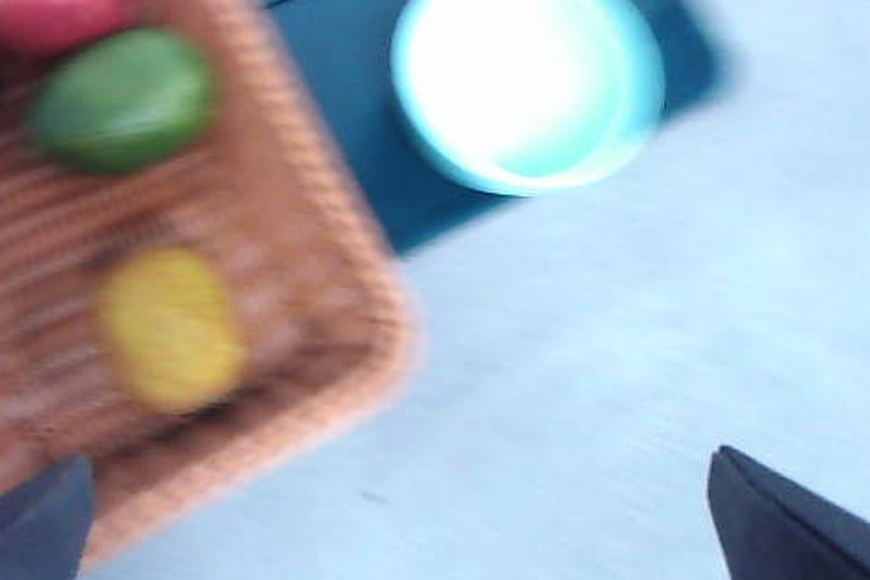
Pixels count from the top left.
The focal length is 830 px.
(1) Compute the depth of the yellowish fruit at pixel (173, 325) in camera coordinates.
Solution: 339 millimeters from the camera.
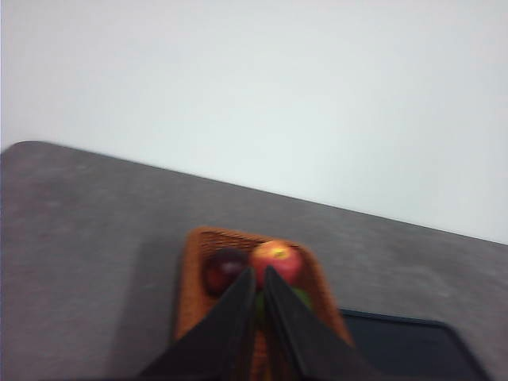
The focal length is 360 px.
(2) Compute the depth of the basket at pixel (199, 247) in camera coordinates.
Solution: 492 millimeters from the camera.
